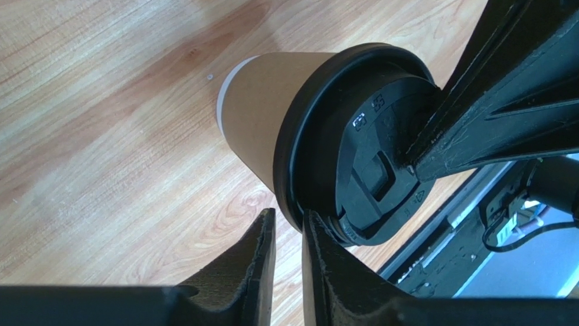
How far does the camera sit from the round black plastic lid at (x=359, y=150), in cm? 14.0 cm.
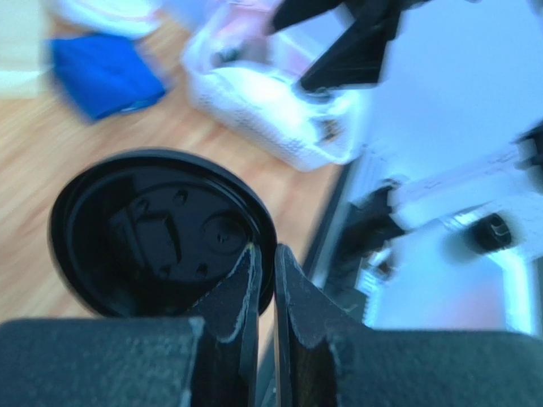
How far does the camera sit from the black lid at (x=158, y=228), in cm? 15.2 cm.
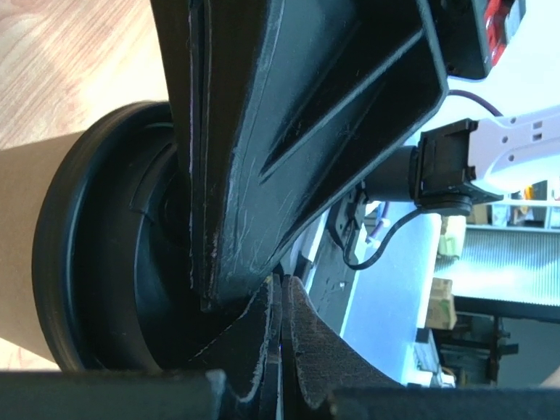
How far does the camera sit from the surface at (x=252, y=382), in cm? 7.0 cm.
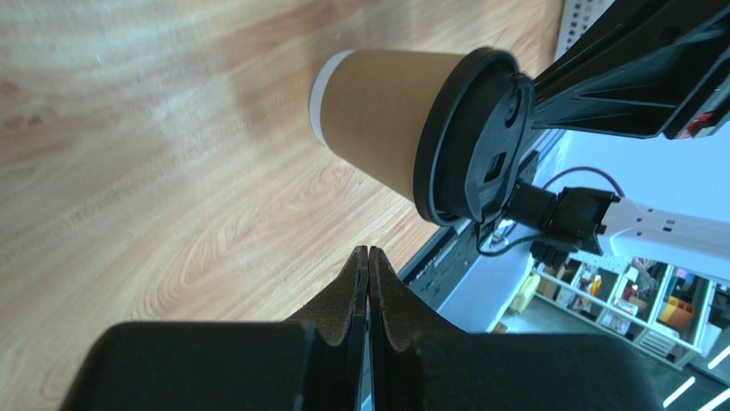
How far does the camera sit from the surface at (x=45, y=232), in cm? 13.8 cm.
